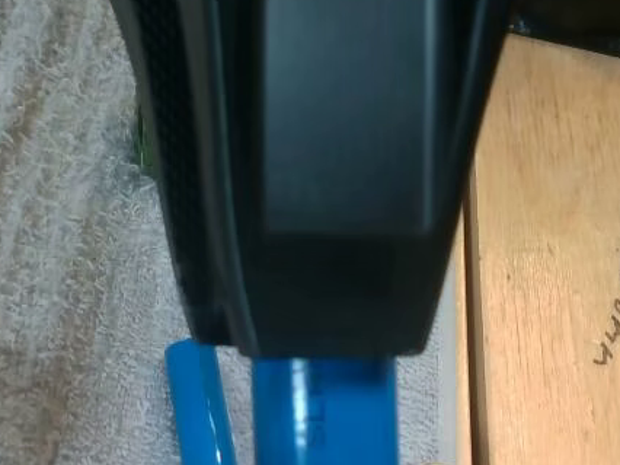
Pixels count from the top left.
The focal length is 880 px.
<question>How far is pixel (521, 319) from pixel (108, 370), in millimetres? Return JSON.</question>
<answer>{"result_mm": 166}</answer>
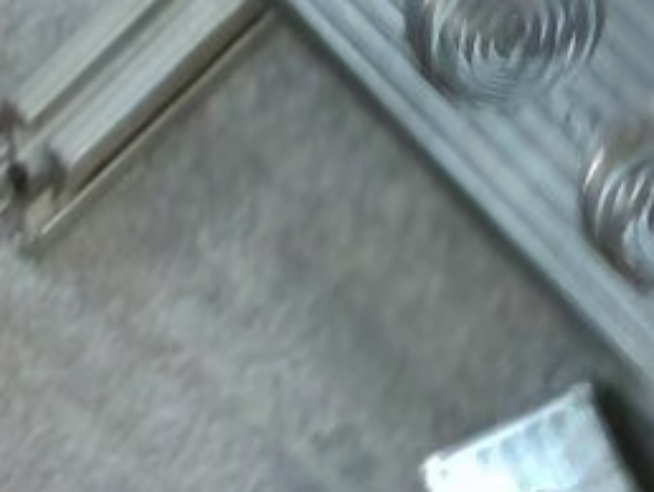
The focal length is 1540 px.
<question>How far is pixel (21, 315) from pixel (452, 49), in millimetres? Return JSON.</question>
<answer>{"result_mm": 134}</answer>
